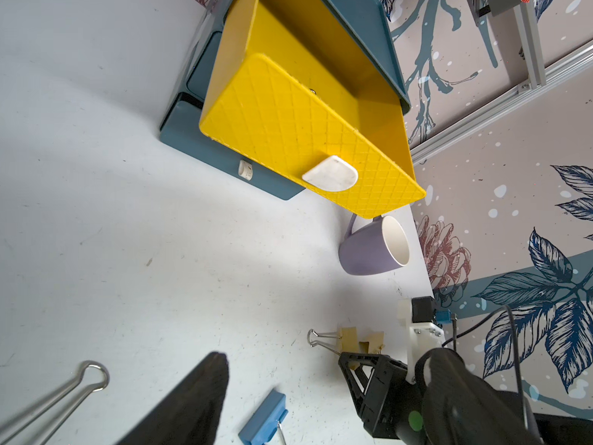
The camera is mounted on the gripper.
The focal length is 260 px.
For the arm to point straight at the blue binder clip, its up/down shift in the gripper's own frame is 20.0 centimeters down.
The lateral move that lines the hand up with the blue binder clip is 6.6 centimeters to the left.
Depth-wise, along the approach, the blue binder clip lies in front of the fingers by 7.4 centimeters.
